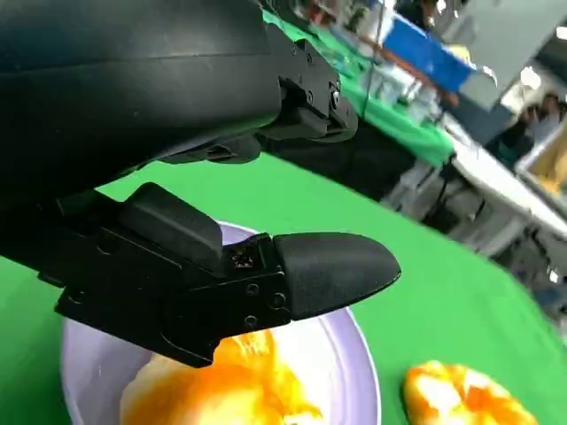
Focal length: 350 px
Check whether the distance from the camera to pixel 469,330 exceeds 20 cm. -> yes
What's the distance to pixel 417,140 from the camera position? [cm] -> ~86.0 cm
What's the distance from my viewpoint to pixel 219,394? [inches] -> ~5.7 in
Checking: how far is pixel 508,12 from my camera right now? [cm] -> ~115.4 cm
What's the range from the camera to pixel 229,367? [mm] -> ~163 mm
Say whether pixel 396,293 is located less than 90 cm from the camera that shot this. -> yes
